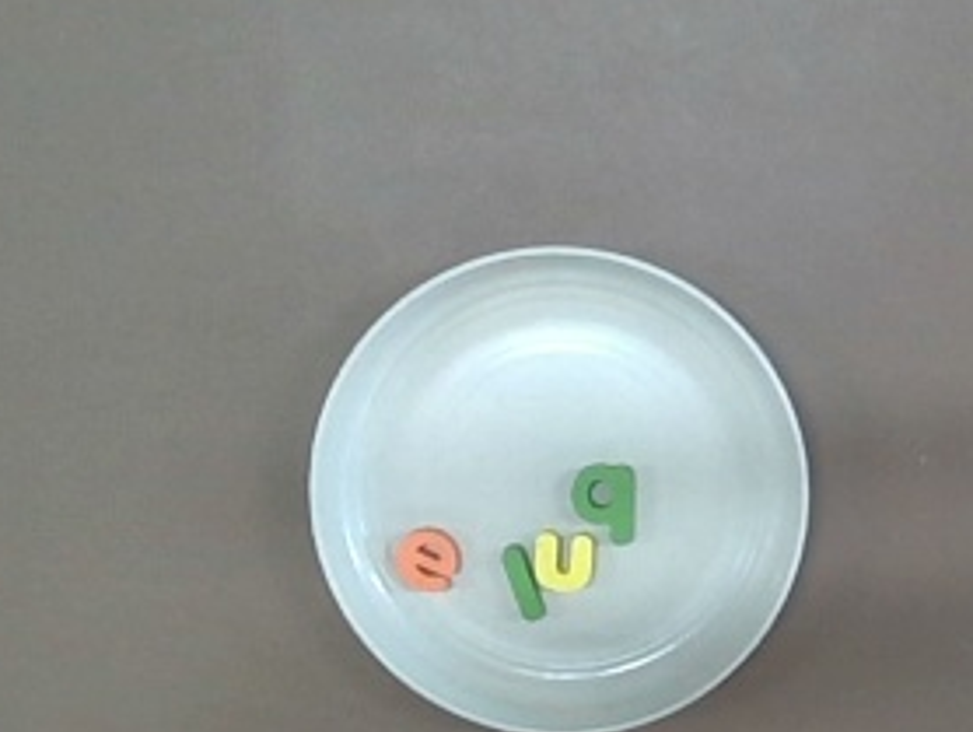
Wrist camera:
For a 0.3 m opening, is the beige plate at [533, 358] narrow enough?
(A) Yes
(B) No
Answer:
A
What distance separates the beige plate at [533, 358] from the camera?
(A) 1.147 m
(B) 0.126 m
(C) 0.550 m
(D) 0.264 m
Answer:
C
